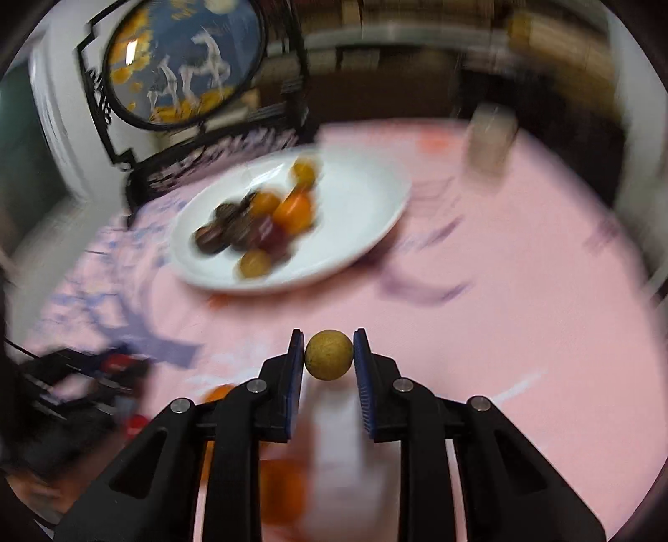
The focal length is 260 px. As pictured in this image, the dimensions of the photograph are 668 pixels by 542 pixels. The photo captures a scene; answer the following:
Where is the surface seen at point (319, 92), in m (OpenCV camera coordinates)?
(-0.050, -0.771, 0.905)

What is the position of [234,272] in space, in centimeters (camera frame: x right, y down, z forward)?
(-8.8, 0.0, 22.3)

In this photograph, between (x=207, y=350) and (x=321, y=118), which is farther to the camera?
(x=321, y=118)

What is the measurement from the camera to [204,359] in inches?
6.72

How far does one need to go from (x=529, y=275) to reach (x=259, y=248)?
23.3 centimetres

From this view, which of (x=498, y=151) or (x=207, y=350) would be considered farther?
(x=498, y=151)

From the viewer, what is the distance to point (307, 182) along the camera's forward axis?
30.7cm

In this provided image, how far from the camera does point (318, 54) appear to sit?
814 millimetres

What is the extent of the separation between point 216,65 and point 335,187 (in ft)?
1.014

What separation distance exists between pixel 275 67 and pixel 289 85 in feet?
2.761

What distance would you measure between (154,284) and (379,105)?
1040mm

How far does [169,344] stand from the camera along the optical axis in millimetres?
183

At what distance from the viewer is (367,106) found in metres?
0.905

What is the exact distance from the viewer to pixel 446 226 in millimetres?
232

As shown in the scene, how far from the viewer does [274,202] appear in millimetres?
251

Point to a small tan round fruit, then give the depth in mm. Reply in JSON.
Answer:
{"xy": [329, 354], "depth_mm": 112}

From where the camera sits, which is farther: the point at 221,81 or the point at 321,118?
the point at 321,118

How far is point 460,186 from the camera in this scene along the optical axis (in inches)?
11.21

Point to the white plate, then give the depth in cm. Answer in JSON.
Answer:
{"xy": [358, 200], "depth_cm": 27.5}
